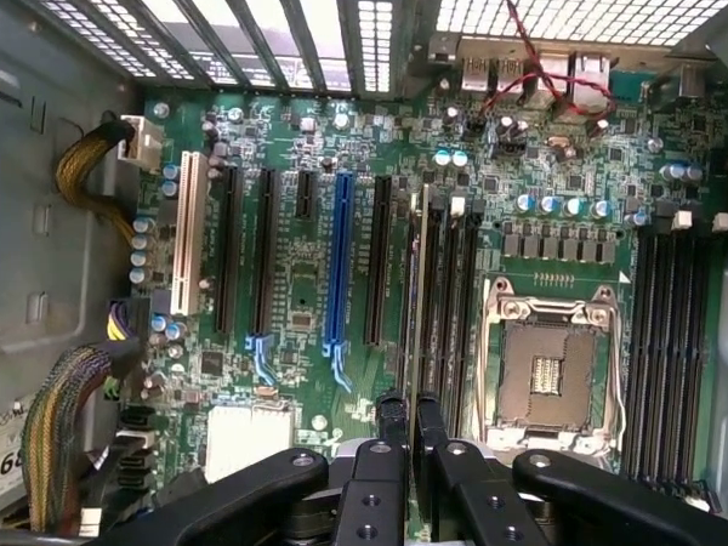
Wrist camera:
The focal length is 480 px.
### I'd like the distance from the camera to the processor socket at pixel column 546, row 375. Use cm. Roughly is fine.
26 cm.

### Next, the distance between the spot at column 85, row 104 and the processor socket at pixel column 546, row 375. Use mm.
269 mm.

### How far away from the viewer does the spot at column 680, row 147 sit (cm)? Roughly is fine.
26 cm.

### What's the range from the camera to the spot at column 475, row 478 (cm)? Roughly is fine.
10 cm.

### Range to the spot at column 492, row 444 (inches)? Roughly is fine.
10 in.

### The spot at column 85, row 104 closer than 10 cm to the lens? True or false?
False.

